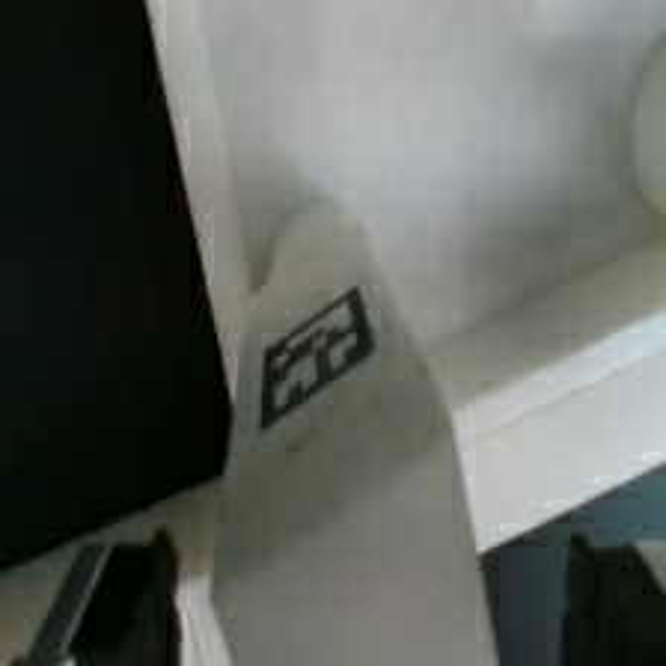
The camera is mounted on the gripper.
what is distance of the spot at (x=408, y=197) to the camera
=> 0.141 m.
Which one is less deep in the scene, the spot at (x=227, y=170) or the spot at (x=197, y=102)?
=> The spot at (x=197, y=102).
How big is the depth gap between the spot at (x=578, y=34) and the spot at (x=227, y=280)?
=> 0.022 m.
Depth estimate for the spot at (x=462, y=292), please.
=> 0.149 m.
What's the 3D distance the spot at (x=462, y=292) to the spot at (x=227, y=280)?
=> 0.075 m.
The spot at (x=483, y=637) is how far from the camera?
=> 0.061 m.
